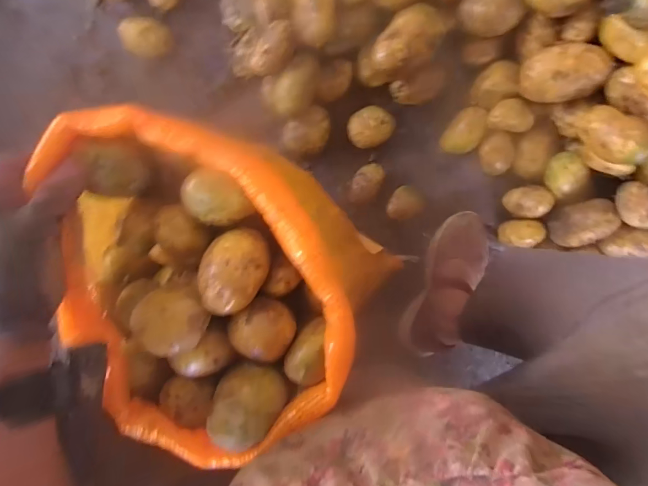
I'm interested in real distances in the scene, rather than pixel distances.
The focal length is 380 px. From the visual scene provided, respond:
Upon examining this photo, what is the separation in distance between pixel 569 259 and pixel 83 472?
0.593m

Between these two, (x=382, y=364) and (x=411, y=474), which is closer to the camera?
(x=411, y=474)

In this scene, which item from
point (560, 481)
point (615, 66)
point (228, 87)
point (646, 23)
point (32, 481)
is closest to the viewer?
point (560, 481)

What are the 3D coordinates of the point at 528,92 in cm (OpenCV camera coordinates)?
(31.0, -22.6, 56.3)

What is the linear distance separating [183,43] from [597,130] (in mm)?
670

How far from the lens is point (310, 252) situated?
0.318m

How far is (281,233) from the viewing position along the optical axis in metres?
0.317

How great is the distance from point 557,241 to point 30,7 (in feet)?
3.387

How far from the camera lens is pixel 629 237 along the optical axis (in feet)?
1.867

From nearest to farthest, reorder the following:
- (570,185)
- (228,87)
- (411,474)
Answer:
1. (411,474)
2. (570,185)
3. (228,87)

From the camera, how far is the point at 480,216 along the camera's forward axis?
0.659 metres

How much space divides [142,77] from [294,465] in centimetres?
67.9

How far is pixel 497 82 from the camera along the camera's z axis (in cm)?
57.3

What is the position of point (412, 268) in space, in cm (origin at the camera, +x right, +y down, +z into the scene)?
(16.1, 4.6, 68.1)

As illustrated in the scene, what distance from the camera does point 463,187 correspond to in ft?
2.153

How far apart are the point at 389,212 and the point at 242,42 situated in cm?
37.2

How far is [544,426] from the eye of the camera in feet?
1.197

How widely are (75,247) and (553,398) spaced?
18.16 inches

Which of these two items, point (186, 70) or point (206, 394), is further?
point (186, 70)

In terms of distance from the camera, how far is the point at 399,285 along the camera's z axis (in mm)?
671

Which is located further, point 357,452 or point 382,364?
point 382,364

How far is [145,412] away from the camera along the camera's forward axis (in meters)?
0.360

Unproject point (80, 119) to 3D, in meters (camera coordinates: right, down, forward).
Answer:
(-0.188, -0.095, 0.304)
